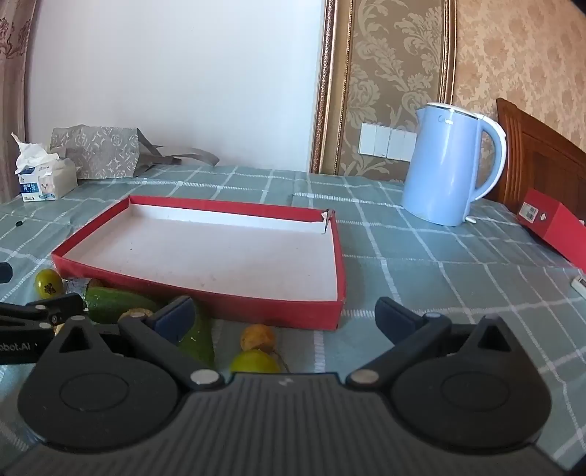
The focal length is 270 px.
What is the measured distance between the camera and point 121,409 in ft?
0.13

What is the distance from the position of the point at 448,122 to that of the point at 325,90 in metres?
0.35

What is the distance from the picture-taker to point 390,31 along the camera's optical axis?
56.5 cm

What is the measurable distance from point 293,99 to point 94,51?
0.77 meters

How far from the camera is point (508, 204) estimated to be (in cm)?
67.1

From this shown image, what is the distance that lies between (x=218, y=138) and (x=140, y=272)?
2.089 feet

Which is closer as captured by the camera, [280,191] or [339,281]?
[339,281]

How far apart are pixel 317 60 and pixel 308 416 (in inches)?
33.54

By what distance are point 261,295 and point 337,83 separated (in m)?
0.61

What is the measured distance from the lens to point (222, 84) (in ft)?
2.39

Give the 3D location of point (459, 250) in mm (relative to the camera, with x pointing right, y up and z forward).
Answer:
(287, -28, 383)

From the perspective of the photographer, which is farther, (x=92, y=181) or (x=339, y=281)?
(x=92, y=181)

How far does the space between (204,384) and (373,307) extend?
23.9 centimetres

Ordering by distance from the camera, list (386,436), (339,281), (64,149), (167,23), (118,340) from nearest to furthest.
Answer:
(386,436) → (118,340) → (339,281) → (64,149) → (167,23)

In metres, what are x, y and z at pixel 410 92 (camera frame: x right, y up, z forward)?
(0.356, 0.402, 0.643)

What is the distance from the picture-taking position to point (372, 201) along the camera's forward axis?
1.761 ft

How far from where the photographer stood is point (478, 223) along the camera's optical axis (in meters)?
0.50

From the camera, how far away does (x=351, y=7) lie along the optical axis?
53.4 centimetres

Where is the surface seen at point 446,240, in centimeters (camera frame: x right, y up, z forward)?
(28.0, -1.2, 41.5)

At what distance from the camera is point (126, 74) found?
69.3 centimetres

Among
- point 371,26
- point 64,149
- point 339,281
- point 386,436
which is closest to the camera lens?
point 386,436

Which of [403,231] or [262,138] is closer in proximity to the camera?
[403,231]

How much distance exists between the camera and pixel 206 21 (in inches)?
24.81
